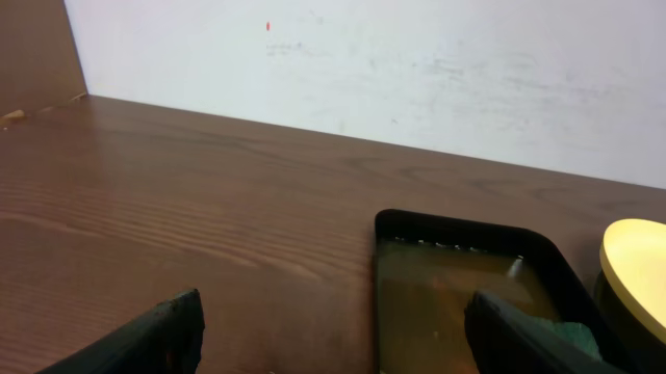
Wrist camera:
Along the camera's viewing axis, the spot at (623,157) is 22 in out.
The camera is separated from the spot at (30,70) by 21 in.
Between the spot at (204,126) and the spot at (336,329), the more distant from the lens is the spot at (204,126).
In the depth comparison of the spot at (450,348) and the spot at (323,147), the closer one is the spot at (450,348).
